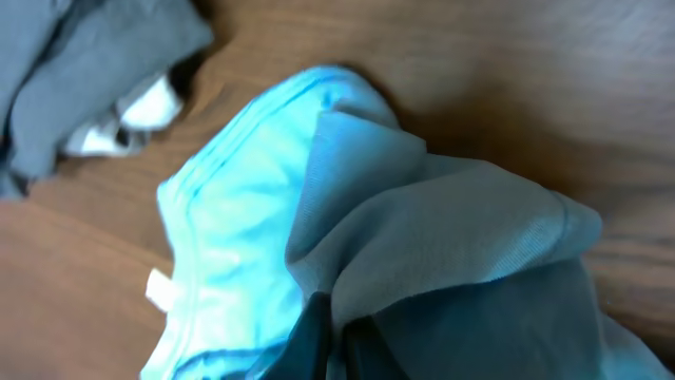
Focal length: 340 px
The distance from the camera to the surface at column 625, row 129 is 4.4 in.
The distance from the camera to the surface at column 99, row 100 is 5.4 in.
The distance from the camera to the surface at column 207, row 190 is 7.3 in.
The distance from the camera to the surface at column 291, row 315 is 7.7 in.
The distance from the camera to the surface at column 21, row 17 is 4.8 in.
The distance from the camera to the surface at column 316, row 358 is 2.4 in.
